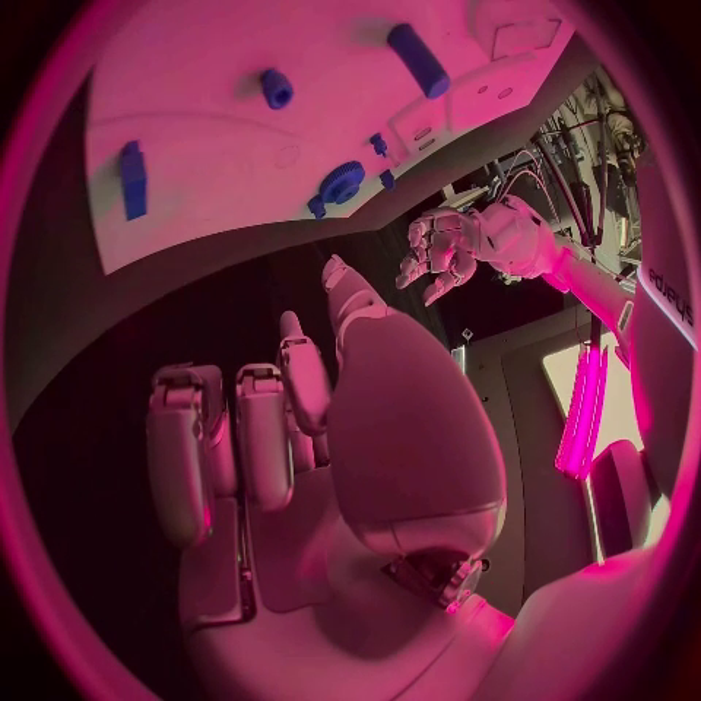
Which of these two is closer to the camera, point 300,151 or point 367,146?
point 300,151

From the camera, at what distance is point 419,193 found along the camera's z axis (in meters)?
0.491

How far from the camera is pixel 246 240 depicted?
0.220m

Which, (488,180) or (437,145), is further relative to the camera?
(488,180)

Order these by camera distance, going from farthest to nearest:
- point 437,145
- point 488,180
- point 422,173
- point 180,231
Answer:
point 488,180 > point 422,173 > point 437,145 > point 180,231

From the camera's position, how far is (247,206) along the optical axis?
155 mm

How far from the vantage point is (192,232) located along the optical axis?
0.128 metres

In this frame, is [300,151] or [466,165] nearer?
[300,151]

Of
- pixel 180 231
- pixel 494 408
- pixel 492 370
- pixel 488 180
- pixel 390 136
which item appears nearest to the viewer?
pixel 180 231

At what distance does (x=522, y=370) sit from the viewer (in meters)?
1.673

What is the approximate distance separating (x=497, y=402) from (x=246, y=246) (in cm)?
222.2

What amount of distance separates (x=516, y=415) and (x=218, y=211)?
2149 millimetres

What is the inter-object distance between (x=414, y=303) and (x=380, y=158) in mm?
1565

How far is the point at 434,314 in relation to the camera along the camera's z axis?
7.493 feet

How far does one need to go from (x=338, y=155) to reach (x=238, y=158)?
0.343ft

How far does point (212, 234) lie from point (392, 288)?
123.6 cm

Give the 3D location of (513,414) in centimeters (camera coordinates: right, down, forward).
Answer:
(155.7, 47.6, 139.1)

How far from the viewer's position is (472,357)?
2.366 meters

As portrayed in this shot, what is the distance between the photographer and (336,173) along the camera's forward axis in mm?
185

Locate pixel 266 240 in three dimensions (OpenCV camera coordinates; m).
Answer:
(-0.116, -0.130, 0.260)

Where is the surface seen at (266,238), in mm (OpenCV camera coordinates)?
(-115, -130, 255)

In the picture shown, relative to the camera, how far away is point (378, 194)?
347 mm

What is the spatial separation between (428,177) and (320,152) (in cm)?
36.2
